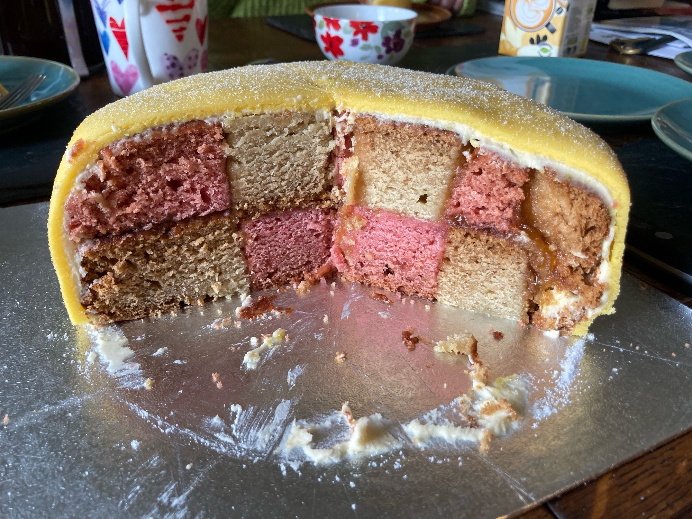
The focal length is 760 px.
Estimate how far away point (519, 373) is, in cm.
25.1
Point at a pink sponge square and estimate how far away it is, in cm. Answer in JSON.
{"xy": [152, 182], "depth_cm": 25.8}
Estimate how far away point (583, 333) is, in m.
0.266
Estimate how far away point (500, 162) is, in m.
0.252
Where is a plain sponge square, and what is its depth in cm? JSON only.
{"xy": [404, 165], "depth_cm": 26.8}
